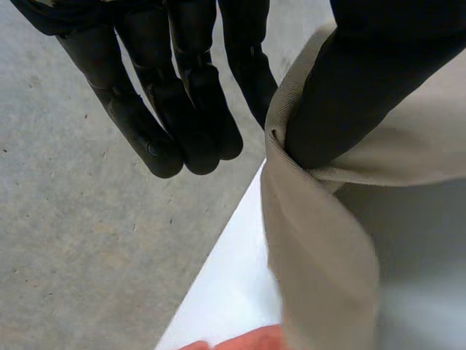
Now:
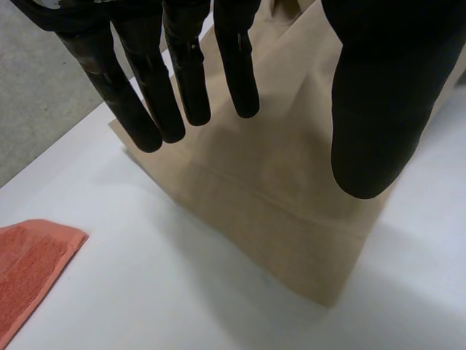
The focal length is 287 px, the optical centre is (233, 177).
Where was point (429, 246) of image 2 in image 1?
out of view
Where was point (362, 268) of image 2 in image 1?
out of view
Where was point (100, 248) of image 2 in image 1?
out of view
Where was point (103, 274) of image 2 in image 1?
out of view
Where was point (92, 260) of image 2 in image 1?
out of view
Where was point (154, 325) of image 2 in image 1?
out of view
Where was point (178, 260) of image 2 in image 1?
out of view
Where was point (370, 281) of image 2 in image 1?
out of view
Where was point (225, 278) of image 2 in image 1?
out of view
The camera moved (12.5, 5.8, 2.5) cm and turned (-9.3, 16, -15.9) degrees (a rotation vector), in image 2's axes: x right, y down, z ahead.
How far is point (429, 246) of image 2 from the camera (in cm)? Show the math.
Same point in image 1: out of view, so can't triangulate
Depth ≈ 12.1 cm
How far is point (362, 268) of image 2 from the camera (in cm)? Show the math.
Same point in image 1: out of view, so can't triangulate
Depth ≈ 12.7 cm
